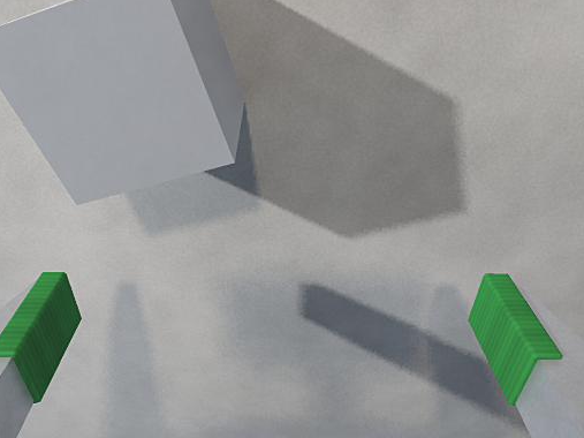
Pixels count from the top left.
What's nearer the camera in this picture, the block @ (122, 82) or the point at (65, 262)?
It looks like the block @ (122, 82) is nearer.

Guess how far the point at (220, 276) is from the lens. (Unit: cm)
About 16.1 cm.

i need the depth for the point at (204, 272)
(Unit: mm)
I'd estimate 159 mm.

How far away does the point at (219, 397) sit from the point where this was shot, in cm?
About 20.5 cm from the camera.

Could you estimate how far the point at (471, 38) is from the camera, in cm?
It's roughly 11.4 cm from the lens.

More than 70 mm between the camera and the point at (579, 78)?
yes

